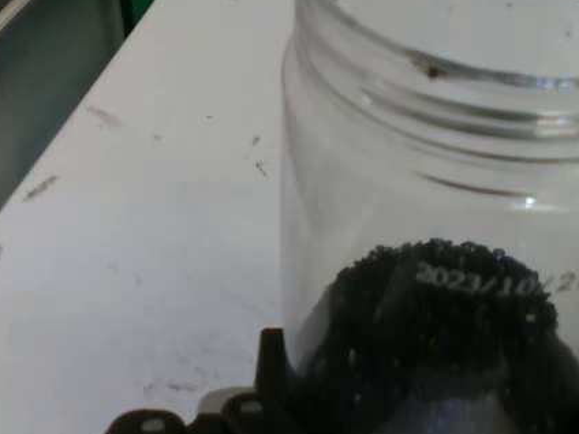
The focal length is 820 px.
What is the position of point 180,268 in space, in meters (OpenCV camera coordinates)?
(-0.044, 0.021, 0.331)

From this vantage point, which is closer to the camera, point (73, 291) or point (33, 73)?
point (73, 291)

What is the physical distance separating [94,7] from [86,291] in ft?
1.96

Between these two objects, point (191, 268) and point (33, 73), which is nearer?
point (191, 268)

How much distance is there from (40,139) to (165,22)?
380 millimetres

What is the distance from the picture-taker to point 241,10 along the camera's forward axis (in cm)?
46.6

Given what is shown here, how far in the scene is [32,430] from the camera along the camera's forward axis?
0.28m

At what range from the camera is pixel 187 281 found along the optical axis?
0.33 metres

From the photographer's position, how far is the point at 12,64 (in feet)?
2.33

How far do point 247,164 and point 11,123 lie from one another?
0.43 m

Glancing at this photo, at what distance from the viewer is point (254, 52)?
43.8 centimetres

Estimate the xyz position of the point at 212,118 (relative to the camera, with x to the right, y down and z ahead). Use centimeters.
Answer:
(-3.7, -4.8, 39.9)

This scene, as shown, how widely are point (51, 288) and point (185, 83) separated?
0.465 ft

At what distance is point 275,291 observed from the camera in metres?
0.32

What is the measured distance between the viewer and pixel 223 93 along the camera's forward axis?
41.3cm

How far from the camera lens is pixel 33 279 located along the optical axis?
32.5 cm

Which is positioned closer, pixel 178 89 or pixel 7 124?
pixel 178 89
